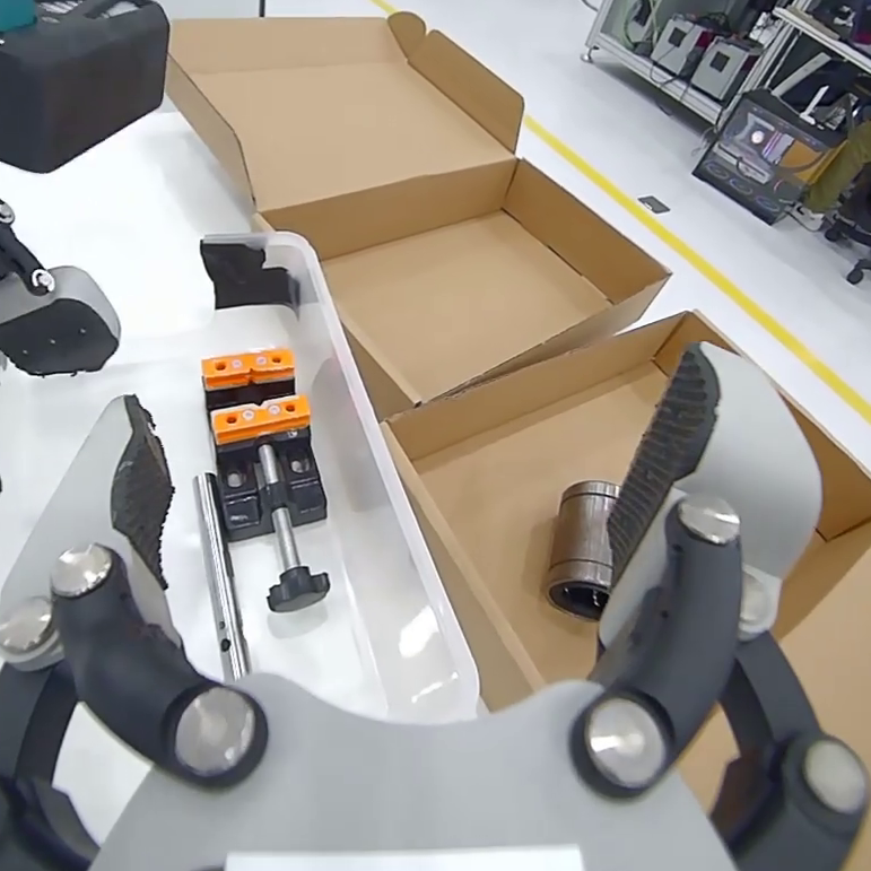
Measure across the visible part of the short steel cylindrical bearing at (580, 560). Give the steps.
Physical size: about 8.4 cm
Opposite edges: (571, 615), (595, 480)
Apparent size = sqrt((595 - 571)^2 + (615 - 480)^2) = 137 px
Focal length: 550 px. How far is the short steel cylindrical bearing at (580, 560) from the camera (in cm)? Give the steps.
Depth = focal length * physical size / apparent size = 550 * 8.4 / 137 = 33.7 cm
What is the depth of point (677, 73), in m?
3.053
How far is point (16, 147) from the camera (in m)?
0.129
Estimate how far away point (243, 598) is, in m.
0.303
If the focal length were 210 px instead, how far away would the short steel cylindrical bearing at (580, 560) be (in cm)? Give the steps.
Depth = focal length * physical size / apparent size = 210 * 8.4 / 137 = 12.9 cm
